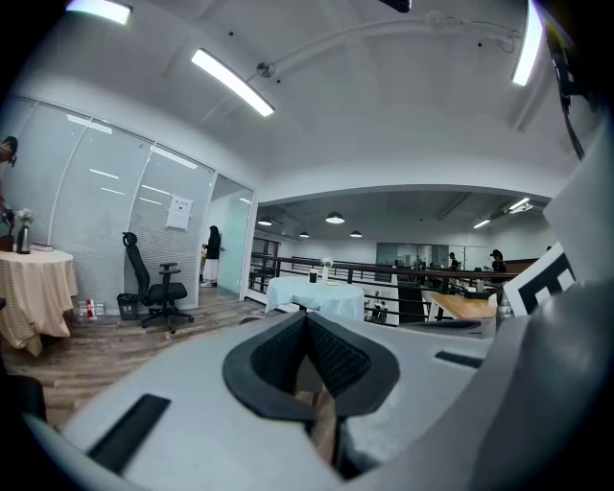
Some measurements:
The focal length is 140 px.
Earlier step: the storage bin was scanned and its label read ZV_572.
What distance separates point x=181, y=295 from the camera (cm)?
140 cm.
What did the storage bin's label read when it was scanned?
ZV_572
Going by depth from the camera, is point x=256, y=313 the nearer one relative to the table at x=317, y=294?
No.
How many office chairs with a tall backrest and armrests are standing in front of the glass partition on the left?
One
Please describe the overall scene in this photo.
This is a wide-angle view of an indoor office-like space with a white ceiling, bright strip lights and a wood-look floor. On the left there are frosted glass partitions, a black chair and a cloth-covered table, and in the middle another table with a pale blue cloth stands near a dark railing. The gripper fills the lower part of the view, and a few people can be seen in the background.
